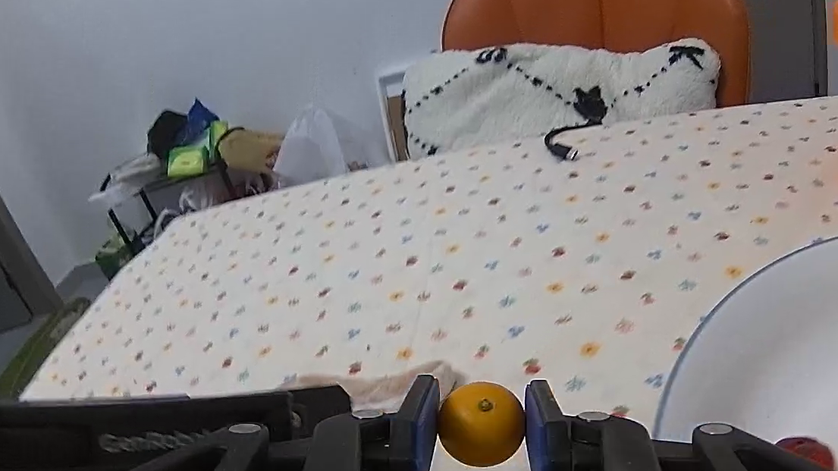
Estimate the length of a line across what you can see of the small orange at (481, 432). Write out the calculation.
Physical size ≈ 2.0 cm
Edges: (481, 381), (481, 467)
Size in pixels = 467 - 381 = 86 px
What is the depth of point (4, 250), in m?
1.961
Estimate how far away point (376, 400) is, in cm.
22.3
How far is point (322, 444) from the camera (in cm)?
8.3
